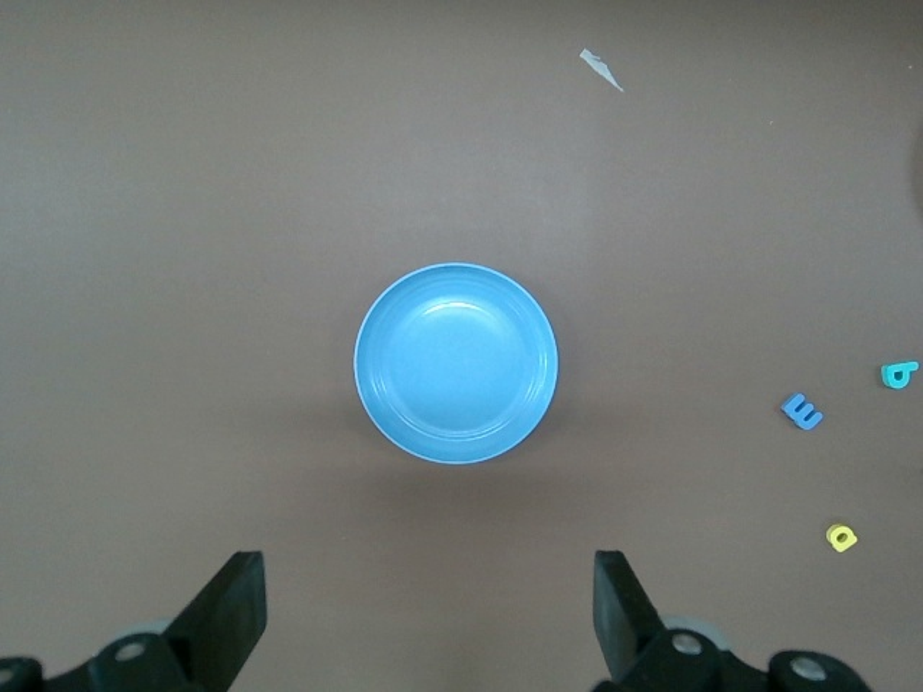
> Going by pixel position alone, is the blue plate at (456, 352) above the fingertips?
yes
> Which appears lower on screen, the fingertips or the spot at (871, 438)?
the fingertips
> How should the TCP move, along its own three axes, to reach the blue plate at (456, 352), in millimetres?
0 millimeters to the right, then 27 millimeters up, then 399 millimeters forward
